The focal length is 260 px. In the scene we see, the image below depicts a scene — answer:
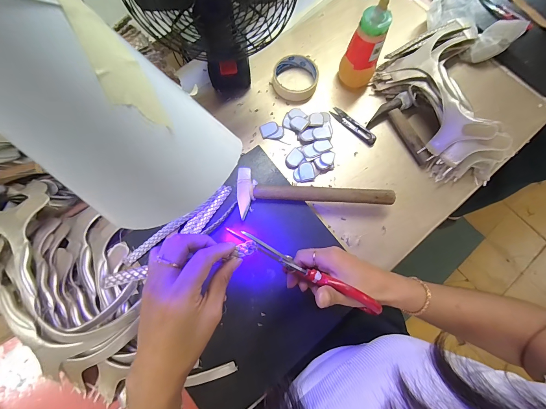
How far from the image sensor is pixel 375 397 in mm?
224

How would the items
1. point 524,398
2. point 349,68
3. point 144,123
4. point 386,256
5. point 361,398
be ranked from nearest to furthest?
point 144,123 < point 524,398 < point 361,398 < point 386,256 < point 349,68

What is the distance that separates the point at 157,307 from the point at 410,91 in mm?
508

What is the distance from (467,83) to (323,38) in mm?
299

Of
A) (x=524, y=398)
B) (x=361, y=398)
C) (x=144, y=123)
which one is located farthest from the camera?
(x=361, y=398)

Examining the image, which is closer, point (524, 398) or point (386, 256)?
point (524, 398)

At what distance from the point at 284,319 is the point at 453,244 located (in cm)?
105.2

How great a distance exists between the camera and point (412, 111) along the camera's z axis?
0.488m

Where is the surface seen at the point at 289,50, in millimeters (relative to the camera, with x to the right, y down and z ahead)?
(33, -312, 535)

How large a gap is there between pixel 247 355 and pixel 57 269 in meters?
0.306

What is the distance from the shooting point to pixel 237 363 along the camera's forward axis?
37.5 cm

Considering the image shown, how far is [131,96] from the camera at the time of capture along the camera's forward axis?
118 millimetres

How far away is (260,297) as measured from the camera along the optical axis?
399mm

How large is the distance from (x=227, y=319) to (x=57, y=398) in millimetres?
264

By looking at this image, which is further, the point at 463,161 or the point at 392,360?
the point at 463,161

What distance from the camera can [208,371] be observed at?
14.64 inches

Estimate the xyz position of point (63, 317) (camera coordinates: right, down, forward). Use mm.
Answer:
(-285, 154, 361)

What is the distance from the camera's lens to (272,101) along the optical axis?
0.507 meters

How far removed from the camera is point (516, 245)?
114.4 centimetres

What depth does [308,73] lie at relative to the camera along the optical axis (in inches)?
20.49

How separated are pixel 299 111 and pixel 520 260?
4.123ft

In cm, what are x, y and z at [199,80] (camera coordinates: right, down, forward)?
(-14.1, -23.9, 50.8)

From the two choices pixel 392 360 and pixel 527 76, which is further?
pixel 527 76
